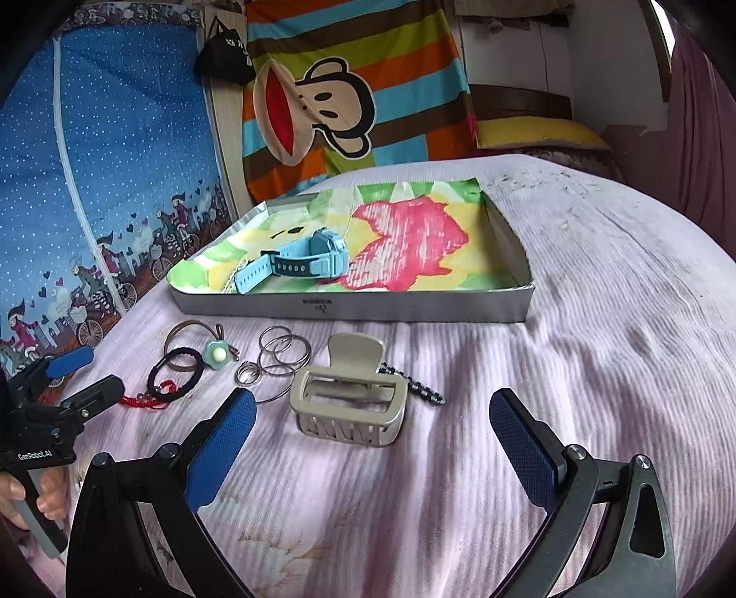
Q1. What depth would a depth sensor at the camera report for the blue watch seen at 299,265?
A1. around 24 centimetres

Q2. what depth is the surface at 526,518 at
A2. around 9 centimetres

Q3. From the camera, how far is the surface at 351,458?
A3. around 13 centimetres

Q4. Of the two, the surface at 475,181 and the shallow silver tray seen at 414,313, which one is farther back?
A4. the surface at 475,181

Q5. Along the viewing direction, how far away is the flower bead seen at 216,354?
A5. around 20 centimetres

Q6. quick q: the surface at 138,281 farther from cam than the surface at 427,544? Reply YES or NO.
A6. YES

